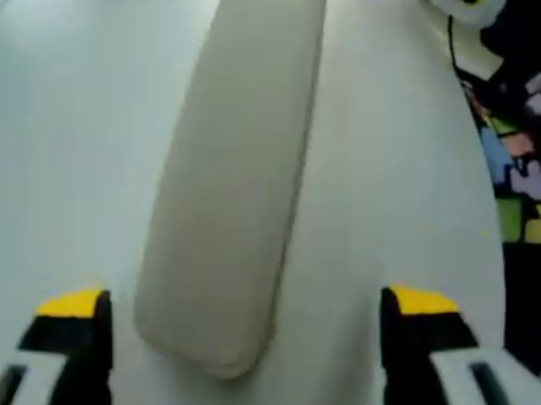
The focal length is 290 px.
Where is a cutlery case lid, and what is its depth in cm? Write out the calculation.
Location: (240, 153)
Opposite edges: (173, 140), (303, 166)
Span in the image = √((303 − 173)² + (166 − 140)²) = 133 px
Physical span ≈ 5.2 cm
Depth = focal length × physical span ÷ span in the image = 290 × 5.2 ÷ 133 = 11.3 cm
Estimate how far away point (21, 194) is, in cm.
14.5
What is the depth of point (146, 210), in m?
0.150
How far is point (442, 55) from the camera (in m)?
0.245
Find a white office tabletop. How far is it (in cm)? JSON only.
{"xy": [44, 111], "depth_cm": 17.5}
